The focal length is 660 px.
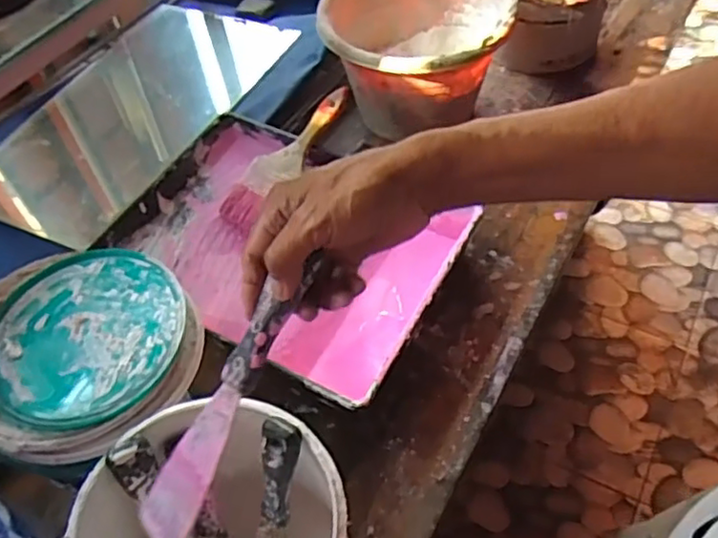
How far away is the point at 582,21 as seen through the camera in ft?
3.124

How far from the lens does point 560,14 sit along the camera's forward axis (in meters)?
0.940

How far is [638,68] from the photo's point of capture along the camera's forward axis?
1.012 m

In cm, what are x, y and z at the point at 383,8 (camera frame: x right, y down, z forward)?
(3.5, -37.7, 96.3)

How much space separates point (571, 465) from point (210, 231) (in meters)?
0.992

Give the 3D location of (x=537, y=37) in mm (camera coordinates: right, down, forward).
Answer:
(256, -333, 962)

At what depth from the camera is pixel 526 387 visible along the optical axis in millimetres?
1513

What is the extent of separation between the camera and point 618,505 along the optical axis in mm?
1328

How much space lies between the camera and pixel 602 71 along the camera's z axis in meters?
0.985

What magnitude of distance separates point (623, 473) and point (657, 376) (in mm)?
259

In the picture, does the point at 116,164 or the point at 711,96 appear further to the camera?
the point at 116,164

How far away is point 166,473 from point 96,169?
108.5cm

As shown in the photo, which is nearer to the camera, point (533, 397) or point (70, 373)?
point (70, 373)

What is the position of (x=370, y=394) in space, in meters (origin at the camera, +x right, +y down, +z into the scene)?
(0.011, 0.114, 0.593)

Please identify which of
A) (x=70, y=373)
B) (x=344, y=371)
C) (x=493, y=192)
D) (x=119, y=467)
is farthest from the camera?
(x=344, y=371)

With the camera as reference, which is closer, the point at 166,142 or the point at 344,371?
the point at 344,371

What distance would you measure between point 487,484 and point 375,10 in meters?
0.949

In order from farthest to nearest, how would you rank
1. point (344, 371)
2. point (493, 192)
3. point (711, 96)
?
point (344, 371), point (493, 192), point (711, 96)

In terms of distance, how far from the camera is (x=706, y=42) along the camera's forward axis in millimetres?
2315

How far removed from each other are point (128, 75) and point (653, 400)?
129.8cm

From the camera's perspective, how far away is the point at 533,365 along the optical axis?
155.2 cm

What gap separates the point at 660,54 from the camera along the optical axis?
102.7 centimetres

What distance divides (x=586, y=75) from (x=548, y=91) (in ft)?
0.208
